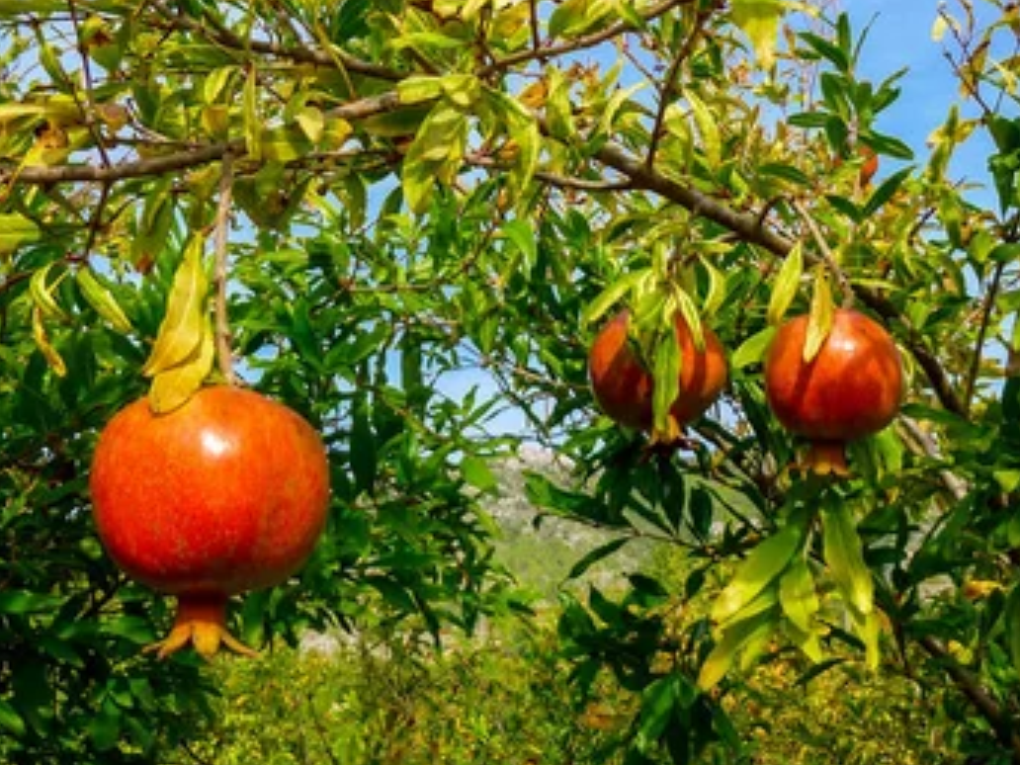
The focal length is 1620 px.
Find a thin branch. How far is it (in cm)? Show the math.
Pixel: (223, 271)
Opposite edges: (223, 378), (226, 146)
Size in the image = sqrt((226 - 223)**2 + (378 - 146)**2) = 232 px
Physical size ~ 8.2 cm
Depth = focal length * physical size / size in the image = 1620 * 8.2 / 232 = 57.3 cm
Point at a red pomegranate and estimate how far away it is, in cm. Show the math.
Pixel: (209, 502)
Opposite edges: (158, 653), (259, 395)
Size in the image = sqrt((259 - 158)**2 + (653 - 395)**2) = 277 px
Physical size ~ 9.9 cm
Depth = focal length * physical size / size in the image = 1620 * 9.9 / 277 = 57.9 cm
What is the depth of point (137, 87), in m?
0.777
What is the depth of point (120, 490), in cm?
58.0
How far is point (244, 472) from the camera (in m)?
0.571
